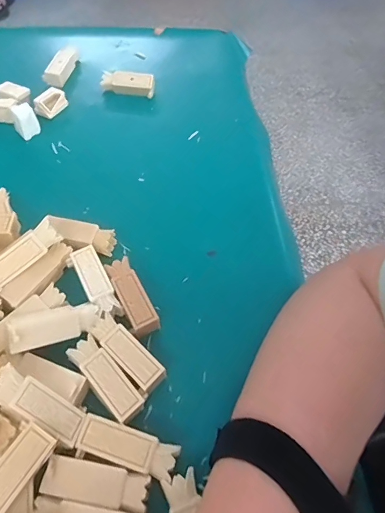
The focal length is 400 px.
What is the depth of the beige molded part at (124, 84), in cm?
48.4
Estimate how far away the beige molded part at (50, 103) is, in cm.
46.2
